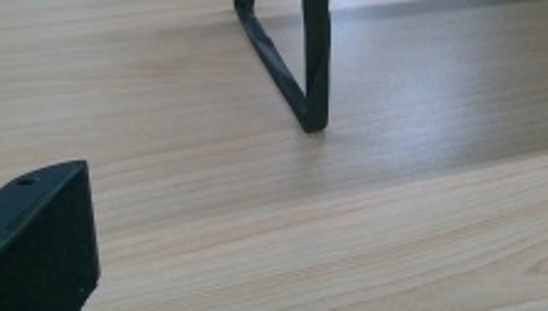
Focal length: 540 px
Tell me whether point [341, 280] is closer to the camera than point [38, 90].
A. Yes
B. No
A
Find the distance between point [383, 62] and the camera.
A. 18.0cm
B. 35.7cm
B
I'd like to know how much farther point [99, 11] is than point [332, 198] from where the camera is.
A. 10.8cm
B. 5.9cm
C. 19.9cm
C
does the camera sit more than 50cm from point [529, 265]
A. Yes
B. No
B
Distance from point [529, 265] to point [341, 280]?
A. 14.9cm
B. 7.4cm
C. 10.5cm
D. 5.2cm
B
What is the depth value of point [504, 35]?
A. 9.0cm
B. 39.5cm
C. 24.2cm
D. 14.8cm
B
